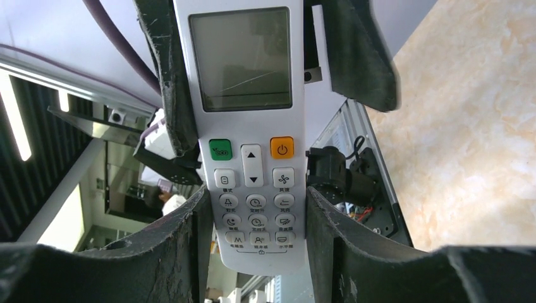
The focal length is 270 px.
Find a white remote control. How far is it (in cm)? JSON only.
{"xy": [241, 34], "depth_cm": 10.2}
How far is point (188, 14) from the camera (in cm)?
10.0
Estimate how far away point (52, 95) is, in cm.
297.1
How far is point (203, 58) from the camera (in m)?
0.106
